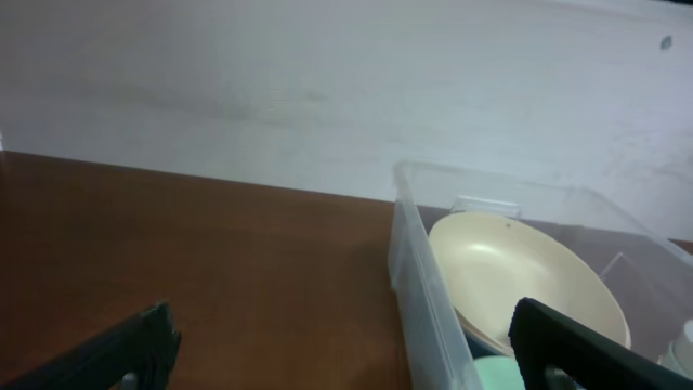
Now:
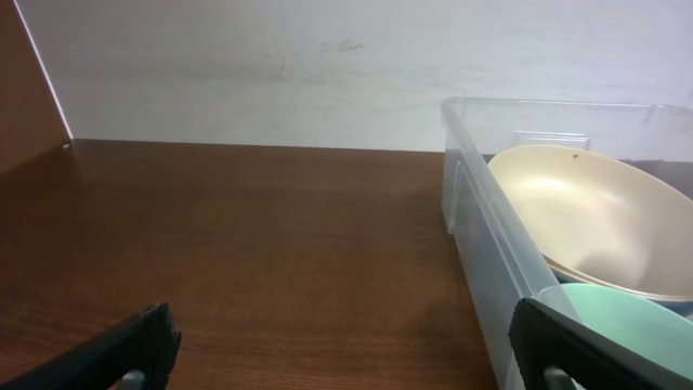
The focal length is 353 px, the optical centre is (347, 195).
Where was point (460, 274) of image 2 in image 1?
[399, 333]
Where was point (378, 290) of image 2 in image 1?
[320, 348]
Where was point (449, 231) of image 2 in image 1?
[392, 288]
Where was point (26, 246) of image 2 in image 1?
out of view
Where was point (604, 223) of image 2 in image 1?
[529, 289]
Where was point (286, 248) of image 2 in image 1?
[231, 297]
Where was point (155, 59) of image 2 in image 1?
[112, 84]
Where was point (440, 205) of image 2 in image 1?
[386, 258]
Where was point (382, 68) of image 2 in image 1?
[342, 120]
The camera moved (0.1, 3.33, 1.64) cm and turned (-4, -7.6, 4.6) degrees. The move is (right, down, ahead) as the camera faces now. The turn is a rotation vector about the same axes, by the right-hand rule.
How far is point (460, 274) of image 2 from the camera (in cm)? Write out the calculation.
In image 1: (399, 333)
Lens distortion: small
With the camera's turn undone = (399, 333) rotated by (4, 7.6, -4.6) degrees = (456, 303)
Parallax in y = 303 − 274 = 29 px
Pixels from centre = 303 − 195 = 108 px
Depth = (focal length × move down − pixels from centre × move ahead) ÷ parallax = (353 × 3.33 − 108 × 1.64) ÷ 29 = (1175.49 − 177.12) ÷ 29 = 998.37 ÷ 29 = 34.4 cm
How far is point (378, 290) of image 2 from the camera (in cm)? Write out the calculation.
In image 1: (320, 348)
Lens distortion: small
With the camera's turn undone = (320, 348) rotated by (4, 7.6, -4.6) degrees = (378, 319)
Parallax in y = 319 − 290 = 29 px
Pixels from centre = 319 − 195 = 124 px
Depth = (focal length × move down − pixels from centre × move ahead) ÷ parallax = (353 × 3.33 − 124 × 1.64) ÷ 29 = (1175.49 − 203.36) ÷ 29 = 972.13 ÷ 29 = 33.5 cm
